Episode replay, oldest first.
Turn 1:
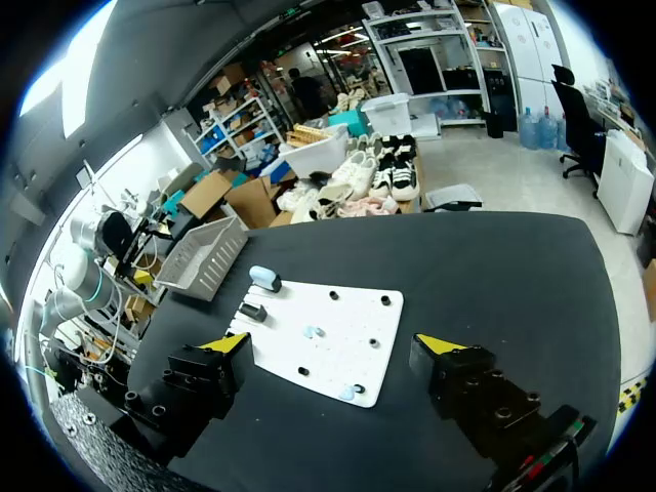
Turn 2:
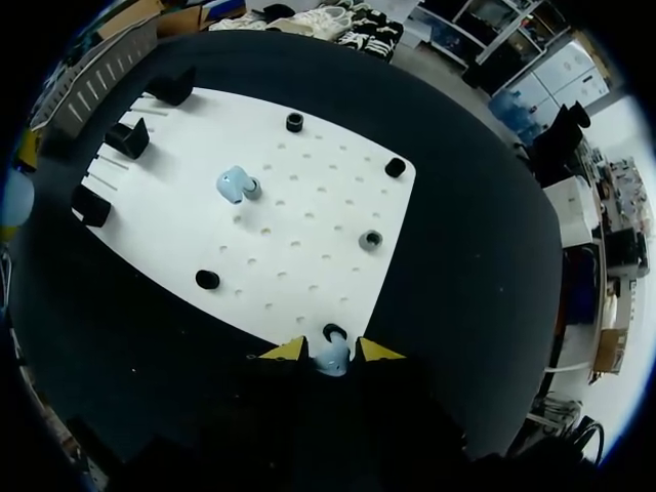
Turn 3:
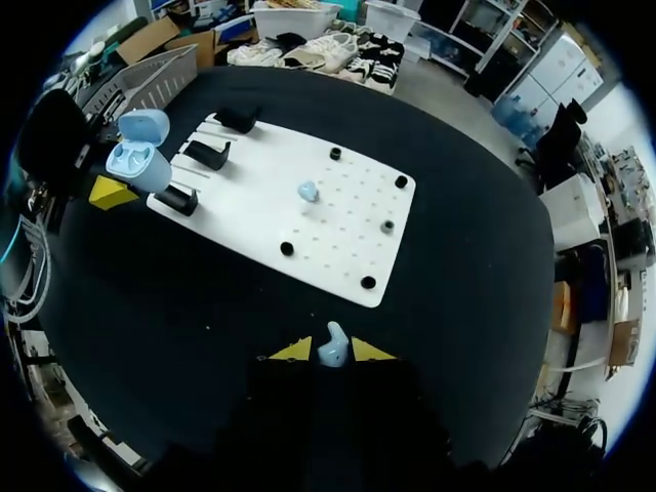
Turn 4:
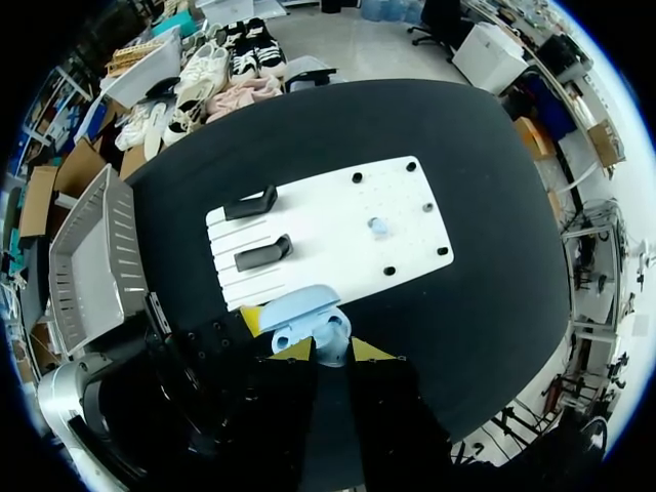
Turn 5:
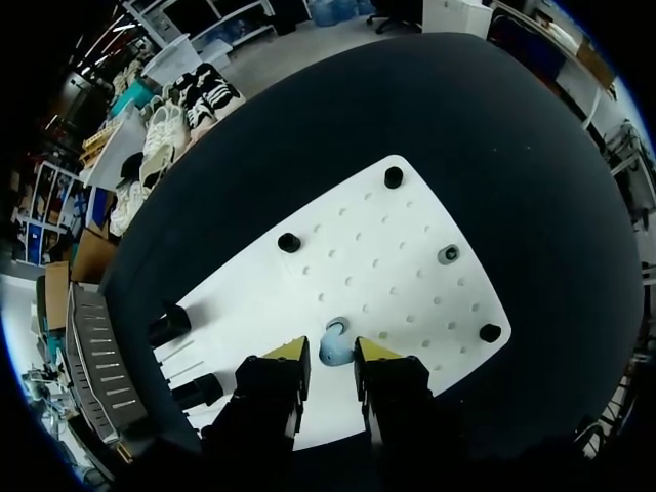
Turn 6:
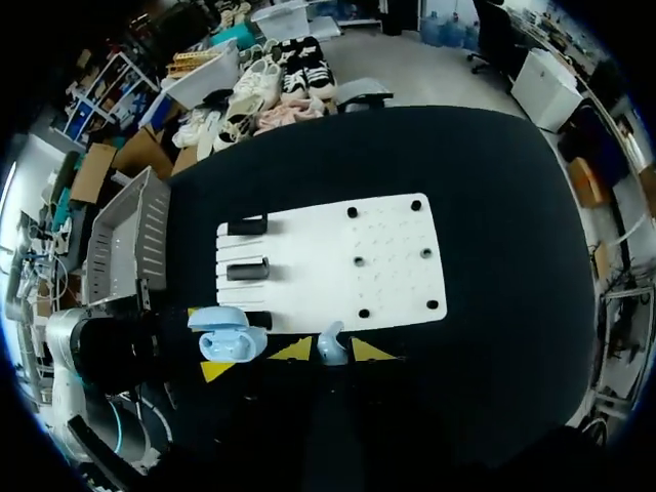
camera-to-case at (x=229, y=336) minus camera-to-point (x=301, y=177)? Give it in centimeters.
about -16.3 centimeters

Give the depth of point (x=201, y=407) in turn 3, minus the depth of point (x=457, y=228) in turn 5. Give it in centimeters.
3.5 centimeters

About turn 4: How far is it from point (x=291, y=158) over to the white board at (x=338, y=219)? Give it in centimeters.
about 10.9 centimeters

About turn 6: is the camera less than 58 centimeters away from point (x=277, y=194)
yes

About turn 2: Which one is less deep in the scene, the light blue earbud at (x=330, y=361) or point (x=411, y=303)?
the light blue earbud at (x=330, y=361)

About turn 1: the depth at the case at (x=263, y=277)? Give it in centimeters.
about 34.8 centimeters

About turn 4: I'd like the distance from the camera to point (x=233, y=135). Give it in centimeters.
about 26.5 centimeters

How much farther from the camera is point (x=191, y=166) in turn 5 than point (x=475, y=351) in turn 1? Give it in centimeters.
12.2 centimeters

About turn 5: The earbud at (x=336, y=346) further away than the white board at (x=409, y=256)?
no

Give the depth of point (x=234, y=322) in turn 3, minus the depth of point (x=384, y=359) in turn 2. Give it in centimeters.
9.9 centimeters

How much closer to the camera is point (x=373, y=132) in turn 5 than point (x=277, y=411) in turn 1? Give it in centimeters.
8.4 centimeters

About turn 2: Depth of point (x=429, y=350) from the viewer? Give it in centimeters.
about 14.8 centimeters

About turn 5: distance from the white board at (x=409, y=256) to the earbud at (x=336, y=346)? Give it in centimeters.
about 7.1 centimeters

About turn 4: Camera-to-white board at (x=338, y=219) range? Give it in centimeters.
about 25.5 centimeters

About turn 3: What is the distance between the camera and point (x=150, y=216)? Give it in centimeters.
about 19.2 centimeters

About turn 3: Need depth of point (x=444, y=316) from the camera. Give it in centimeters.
about 21.5 centimeters

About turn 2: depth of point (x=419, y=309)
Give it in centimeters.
about 15.0 centimeters

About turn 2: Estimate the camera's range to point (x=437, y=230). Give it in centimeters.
about 16.2 centimeters

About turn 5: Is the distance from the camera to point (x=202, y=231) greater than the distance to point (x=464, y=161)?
yes

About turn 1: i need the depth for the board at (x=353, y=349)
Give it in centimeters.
about 25.9 centimeters

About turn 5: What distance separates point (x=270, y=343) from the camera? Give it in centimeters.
about 13.7 centimeters

